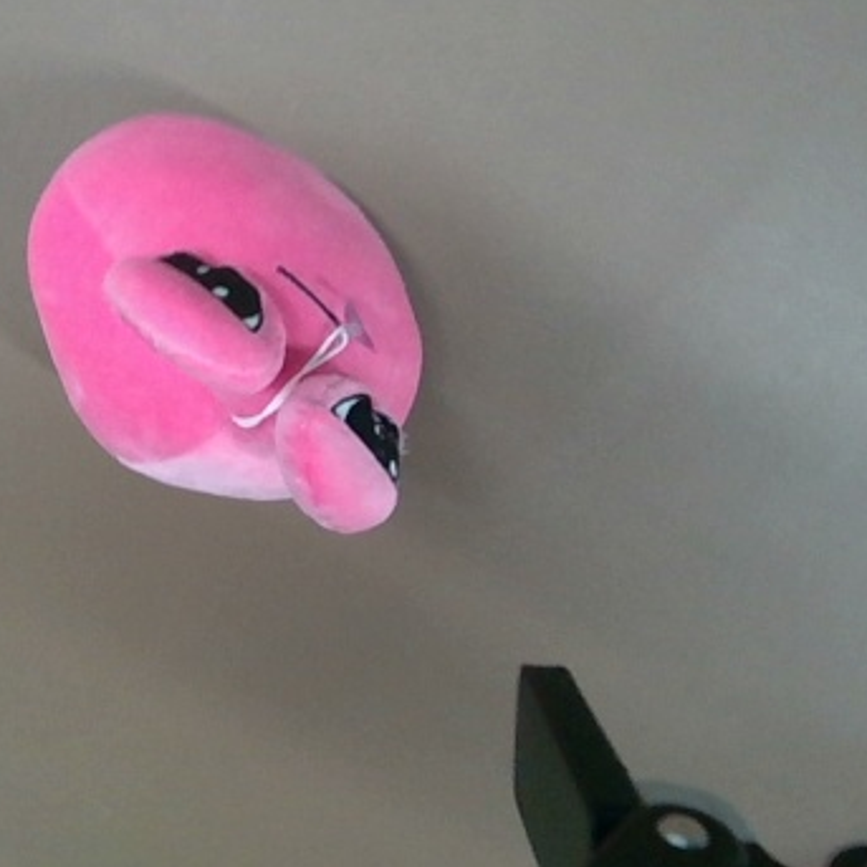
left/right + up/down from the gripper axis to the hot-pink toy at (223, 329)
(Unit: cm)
left: 1.1, then up: 5.7
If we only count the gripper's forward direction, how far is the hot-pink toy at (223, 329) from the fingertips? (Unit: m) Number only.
0.144
